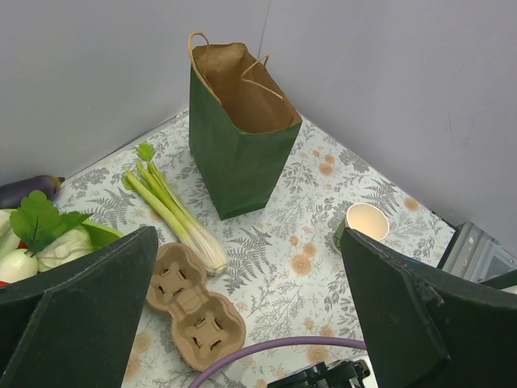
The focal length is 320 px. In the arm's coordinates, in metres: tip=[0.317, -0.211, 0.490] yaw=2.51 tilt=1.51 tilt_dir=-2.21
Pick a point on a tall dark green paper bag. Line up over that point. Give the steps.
Tall dark green paper bag: at (223, 147)
Spot straight below the gripper: (198, 365)
Offset right in the image ~ 0.000 m
Offset up in the image ~ 0.310 m
Image right, in the arm's axes = (cos(yaw), sin(yaw)) = (cos(2.51), sin(2.51)) = (-0.807, 0.590)
Image up, in the arm's axes = (-sin(yaw), cos(yaw)) = (-0.590, -0.807)
Move = offset right * image right + offset up * image up = 0.000 * (-0.807, 0.590) + 0.310 * (-0.590, -0.807) = (-0.183, -0.250) m
New position = tip + move = (0.317, -0.211) + (-0.183, -0.250) = (0.134, -0.461) m
Distance to move = sqrt((-0.183)**2 + (-0.250)**2) = 0.310 m
Lined up before moving (within 0.02 m)? 0.310 >= 0.02, so no
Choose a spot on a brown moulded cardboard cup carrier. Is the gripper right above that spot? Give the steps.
Brown moulded cardboard cup carrier: at (208, 327)
Spot straight below the gripper: (198, 365)
Offset right in the image ~ 0.014 m
Offset up in the image ~ 0.064 m
Image right, in the arm's axes = (cos(yaw), sin(yaw)) = (cos(2.51), sin(2.51)) = (-0.807, 0.590)
Image up, in the arm's axes = (-sin(yaw), cos(yaw)) = (-0.590, -0.807)
Move = offset right * image right + offset up * image up = 0.014 * (-0.807, 0.590) + 0.064 * (-0.590, -0.807) = (-0.049, -0.043) m
New position = tip + move = (0.317, -0.211) + (-0.049, -0.043) = (0.268, -0.254) m
Distance to move = sqrt((-0.049)**2 + (-0.043)**2) = 0.065 m
Lined up (within 0.02 m)? 0.065 >= 0.02, so no
